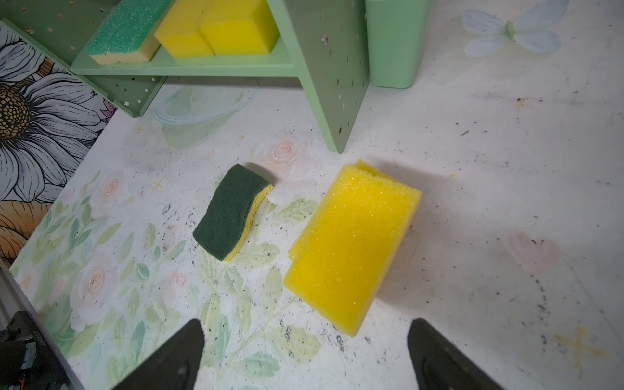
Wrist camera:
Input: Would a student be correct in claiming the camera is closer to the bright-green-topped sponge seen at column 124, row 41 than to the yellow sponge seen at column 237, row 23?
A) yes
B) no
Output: B
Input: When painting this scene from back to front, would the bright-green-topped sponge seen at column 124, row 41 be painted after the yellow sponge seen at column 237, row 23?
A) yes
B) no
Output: B
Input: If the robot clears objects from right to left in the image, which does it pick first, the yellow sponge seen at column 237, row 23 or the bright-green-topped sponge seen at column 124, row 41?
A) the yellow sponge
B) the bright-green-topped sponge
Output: A
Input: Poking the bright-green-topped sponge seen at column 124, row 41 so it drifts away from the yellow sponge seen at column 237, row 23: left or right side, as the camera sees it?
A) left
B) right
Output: B
